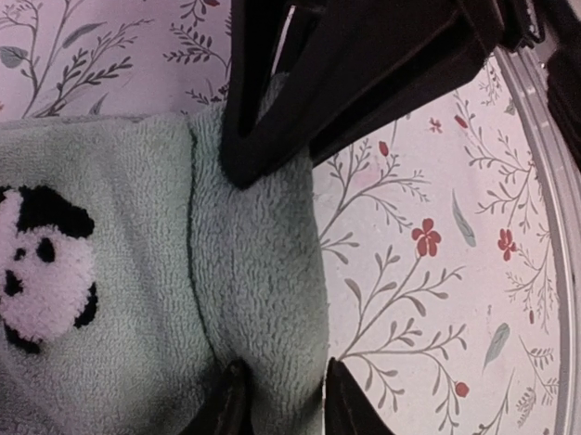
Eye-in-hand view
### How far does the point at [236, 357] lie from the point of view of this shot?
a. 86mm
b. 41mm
a

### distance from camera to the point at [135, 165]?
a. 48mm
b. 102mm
b

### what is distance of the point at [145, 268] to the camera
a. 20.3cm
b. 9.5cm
b

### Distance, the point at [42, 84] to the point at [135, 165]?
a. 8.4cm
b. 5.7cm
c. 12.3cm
a

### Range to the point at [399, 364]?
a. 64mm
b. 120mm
b

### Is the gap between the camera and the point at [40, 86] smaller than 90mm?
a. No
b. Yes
a

